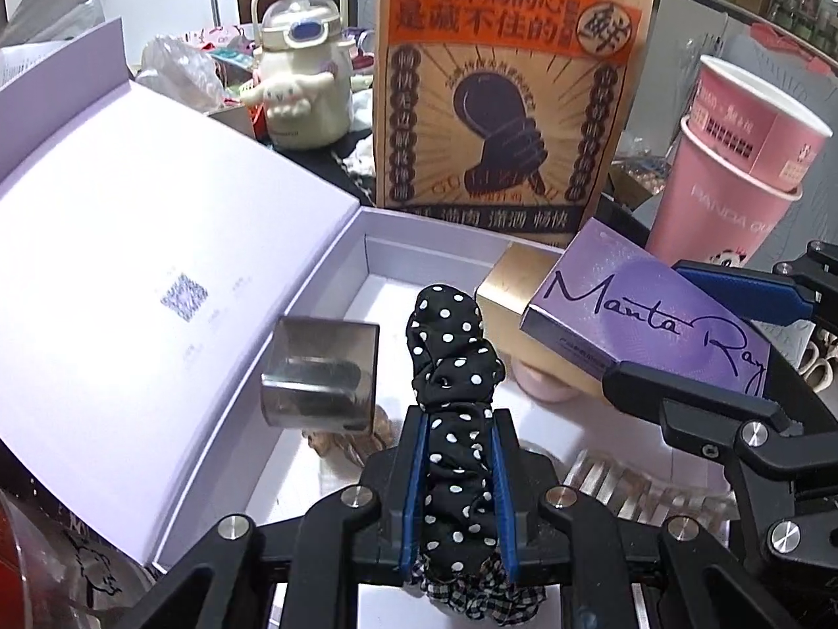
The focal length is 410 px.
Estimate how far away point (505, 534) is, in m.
0.074
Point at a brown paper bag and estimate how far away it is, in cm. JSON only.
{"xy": [508, 87], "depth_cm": 19.7}
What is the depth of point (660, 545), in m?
0.063
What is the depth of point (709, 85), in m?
0.155
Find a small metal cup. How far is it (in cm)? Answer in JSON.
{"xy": [324, 377], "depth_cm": 14.2}
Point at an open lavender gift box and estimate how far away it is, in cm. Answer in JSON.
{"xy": [206, 238], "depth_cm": 17.4}
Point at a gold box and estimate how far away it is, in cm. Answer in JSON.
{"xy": [508, 291], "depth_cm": 19.1}
